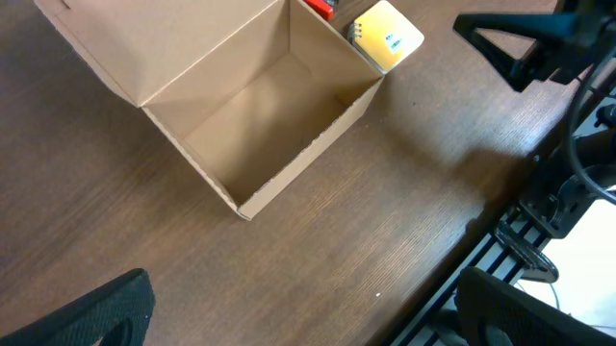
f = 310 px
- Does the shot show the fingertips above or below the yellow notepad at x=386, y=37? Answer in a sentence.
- In the shot, the fingertips are below the yellow notepad at x=386, y=37.
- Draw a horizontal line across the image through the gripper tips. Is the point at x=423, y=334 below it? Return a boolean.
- True.
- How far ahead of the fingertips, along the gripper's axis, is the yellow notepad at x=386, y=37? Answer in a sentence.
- The approach-axis offset between the TCP and the yellow notepad at x=386, y=37 is 38.0 centimetres.
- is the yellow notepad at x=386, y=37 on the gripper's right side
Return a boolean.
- True
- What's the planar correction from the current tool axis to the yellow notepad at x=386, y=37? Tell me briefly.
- Move the gripper 10.3 centimetres right and 5.3 centimetres up.
